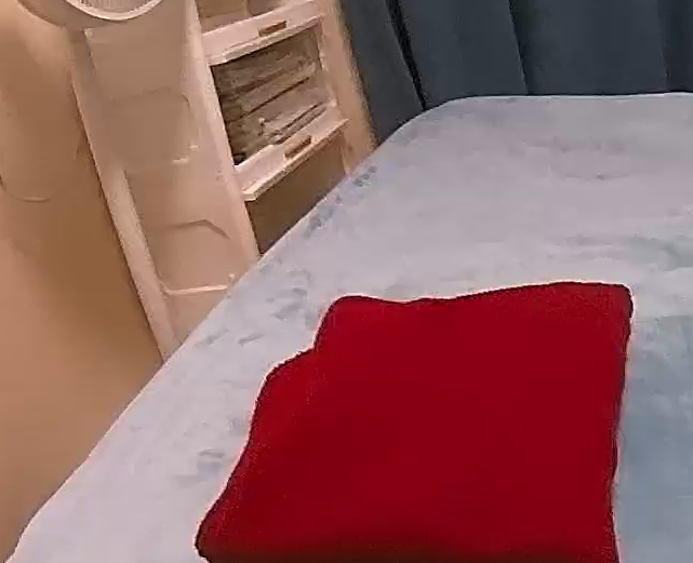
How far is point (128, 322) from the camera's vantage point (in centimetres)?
142.5

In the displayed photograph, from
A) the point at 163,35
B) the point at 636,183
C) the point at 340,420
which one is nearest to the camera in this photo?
the point at 340,420

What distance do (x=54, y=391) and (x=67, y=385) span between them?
0.100 feet

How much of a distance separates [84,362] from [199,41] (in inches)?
21.49

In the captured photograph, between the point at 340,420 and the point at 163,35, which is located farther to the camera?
the point at 163,35

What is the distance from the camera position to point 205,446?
653mm

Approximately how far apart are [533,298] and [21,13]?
0.971m

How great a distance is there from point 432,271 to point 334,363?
0.311m

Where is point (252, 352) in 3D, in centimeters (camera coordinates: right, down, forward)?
(-9.3, 6.8, 79.3)

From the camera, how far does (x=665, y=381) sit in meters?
0.586

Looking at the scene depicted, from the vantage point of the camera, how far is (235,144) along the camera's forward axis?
1.364 metres

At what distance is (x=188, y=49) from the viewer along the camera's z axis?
1208mm

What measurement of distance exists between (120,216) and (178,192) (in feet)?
0.565

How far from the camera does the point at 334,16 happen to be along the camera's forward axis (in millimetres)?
1609

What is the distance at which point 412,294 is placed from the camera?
838 millimetres

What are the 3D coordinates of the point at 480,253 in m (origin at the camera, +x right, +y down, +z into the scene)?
(0.150, -0.032, 0.905)

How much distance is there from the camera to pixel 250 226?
53.16 inches

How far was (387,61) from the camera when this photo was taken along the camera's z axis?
1607mm

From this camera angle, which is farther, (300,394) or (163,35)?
(163,35)

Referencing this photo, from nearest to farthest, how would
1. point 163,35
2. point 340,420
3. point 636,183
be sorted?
point 340,420
point 636,183
point 163,35

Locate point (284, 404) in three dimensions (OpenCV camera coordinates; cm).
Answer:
(-4.5, 8.6, 57.6)

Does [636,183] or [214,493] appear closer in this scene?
[214,493]

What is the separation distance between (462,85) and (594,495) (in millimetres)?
1263
